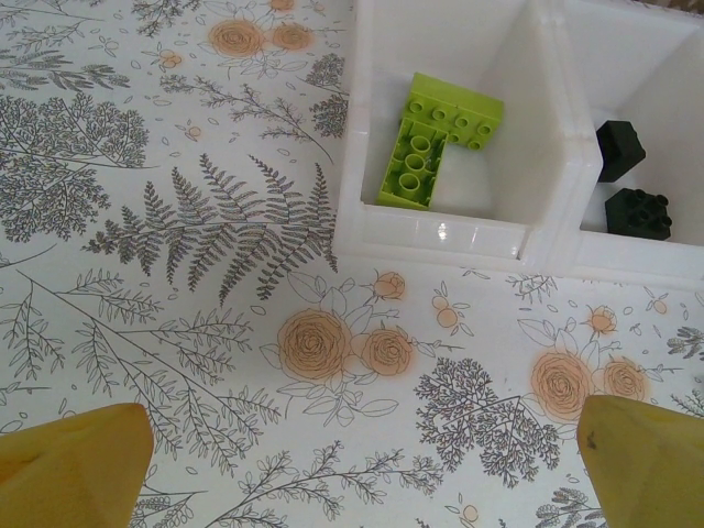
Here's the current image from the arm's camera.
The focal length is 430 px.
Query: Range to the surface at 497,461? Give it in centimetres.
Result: 22.6 cm
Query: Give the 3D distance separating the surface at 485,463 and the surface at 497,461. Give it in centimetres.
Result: 0.7 cm
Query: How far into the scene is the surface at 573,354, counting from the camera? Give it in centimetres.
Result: 25.9 cm
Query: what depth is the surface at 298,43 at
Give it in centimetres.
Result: 32.8 cm
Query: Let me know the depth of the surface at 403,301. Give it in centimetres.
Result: 25.5 cm
